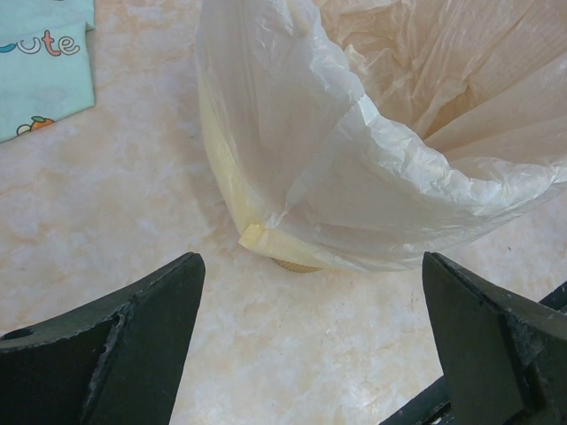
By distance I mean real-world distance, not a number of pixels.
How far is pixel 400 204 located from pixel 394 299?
1.055ft

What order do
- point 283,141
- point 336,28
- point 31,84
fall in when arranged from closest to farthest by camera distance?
1. point 283,141
2. point 336,28
3. point 31,84

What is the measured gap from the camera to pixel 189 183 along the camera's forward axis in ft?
1.513

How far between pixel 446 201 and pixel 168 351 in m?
0.129

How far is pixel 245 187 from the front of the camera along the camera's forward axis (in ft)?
1.047

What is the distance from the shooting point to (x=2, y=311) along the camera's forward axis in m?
0.372

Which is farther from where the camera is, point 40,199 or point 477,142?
point 40,199

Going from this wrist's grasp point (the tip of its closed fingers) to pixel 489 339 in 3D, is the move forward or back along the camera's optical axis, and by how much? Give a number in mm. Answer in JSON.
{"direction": "back", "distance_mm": 60}

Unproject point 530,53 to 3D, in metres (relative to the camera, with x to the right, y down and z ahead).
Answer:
(0.203, -0.131, 0.298)

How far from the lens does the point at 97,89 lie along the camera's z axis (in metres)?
0.474

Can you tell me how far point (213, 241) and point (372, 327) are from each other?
8.44 inches

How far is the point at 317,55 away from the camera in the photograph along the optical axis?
171mm

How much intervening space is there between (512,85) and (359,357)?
1.062ft

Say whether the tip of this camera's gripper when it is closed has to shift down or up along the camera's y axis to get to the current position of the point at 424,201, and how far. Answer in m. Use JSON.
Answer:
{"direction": "up", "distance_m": 0.024}

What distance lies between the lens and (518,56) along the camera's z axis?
12.04 inches

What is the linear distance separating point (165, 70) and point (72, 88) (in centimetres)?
11.2

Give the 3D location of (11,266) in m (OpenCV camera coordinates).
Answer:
(-0.261, 0.052, 0.387)

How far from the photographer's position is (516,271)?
538 millimetres

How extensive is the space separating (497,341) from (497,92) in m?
0.314

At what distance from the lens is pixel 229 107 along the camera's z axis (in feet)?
0.940

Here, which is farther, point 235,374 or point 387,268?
point 235,374

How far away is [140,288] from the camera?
4.24 inches

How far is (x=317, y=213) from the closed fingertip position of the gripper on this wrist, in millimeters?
111

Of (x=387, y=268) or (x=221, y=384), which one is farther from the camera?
(x=221, y=384)

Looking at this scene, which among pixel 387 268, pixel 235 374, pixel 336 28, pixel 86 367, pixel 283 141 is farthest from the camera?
pixel 235 374

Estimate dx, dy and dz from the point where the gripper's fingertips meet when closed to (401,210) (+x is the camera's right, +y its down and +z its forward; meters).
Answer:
(0.049, -0.020, 0.042)

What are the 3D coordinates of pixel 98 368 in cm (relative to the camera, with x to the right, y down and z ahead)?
(-3.8, 3.2, 8.1)
